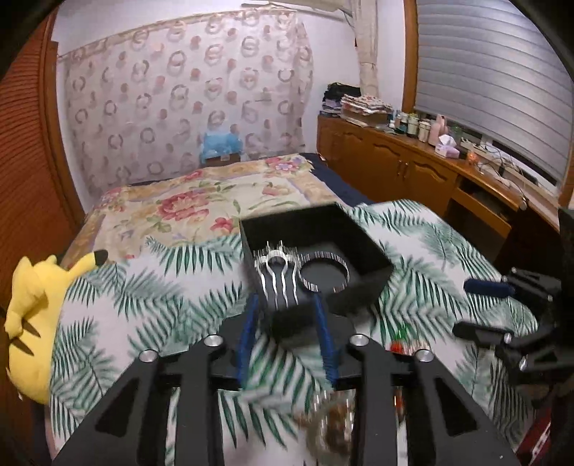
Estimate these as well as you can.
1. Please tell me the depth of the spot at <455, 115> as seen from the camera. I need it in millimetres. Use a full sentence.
The range from the camera to the spot at <455, 115> is 1057 mm.
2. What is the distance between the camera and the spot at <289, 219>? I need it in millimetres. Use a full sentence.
The depth of the spot at <289, 219> is 268 mm.
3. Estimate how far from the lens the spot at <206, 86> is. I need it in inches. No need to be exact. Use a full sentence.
The estimated depth of the spot at <206, 86> from the camera is 56 in.
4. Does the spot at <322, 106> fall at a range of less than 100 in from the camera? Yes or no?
Yes.
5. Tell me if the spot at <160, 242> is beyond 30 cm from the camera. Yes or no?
Yes.
